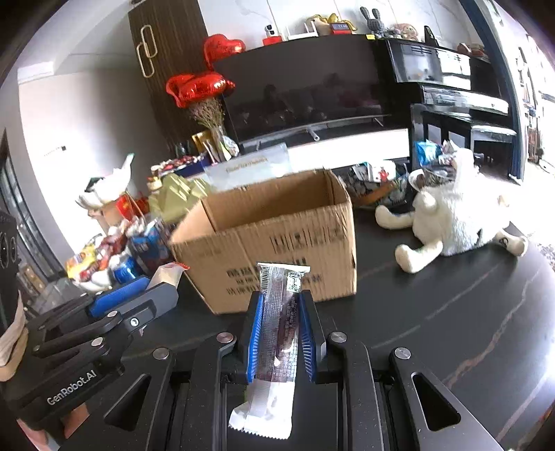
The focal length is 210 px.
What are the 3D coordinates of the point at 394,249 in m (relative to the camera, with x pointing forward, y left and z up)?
(0.347, -0.204, -0.020)

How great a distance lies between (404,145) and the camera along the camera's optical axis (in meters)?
1.22

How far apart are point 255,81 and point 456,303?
5.373 ft

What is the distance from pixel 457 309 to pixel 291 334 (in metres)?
0.28

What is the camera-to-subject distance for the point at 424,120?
4.624 feet

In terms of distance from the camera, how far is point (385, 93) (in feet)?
4.04

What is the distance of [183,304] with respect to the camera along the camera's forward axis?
0.37 metres

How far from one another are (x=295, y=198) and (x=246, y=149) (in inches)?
51.70

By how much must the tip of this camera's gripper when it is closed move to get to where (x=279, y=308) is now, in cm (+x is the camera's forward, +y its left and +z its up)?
(-1.6, 0.2, -0.2)

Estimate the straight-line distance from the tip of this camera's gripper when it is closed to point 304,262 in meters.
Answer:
0.13

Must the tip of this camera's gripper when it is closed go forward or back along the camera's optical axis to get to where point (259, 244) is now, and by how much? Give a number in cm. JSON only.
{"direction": "forward", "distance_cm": 11.3}

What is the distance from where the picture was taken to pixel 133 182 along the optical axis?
7.700ft

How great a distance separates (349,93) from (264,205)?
146.6 centimetres

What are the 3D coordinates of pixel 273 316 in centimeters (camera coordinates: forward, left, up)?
(11.1, 0.4, -4.2)

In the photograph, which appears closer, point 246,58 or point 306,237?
point 306,237

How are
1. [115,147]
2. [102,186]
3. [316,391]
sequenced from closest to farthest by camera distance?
[316,391] → [102,186] → [115,147]

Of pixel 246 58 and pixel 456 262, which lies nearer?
pixel 456 262

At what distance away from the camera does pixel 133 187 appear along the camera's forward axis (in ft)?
7.61

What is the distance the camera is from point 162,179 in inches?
54.77

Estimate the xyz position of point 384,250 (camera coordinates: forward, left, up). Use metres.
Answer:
(0.355, -0.187, -0.021)

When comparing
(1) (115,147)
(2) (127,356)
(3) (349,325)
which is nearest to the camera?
(3) (349,325)

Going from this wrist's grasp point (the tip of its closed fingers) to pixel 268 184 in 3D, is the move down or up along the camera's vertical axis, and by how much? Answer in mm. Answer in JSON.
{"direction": "up", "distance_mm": 128}

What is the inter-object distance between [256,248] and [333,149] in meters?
1.23

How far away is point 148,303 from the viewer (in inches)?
4.21

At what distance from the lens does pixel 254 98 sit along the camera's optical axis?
1306 mm

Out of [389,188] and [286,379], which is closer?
[286,379]

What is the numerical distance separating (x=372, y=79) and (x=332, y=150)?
73.3 centimetres
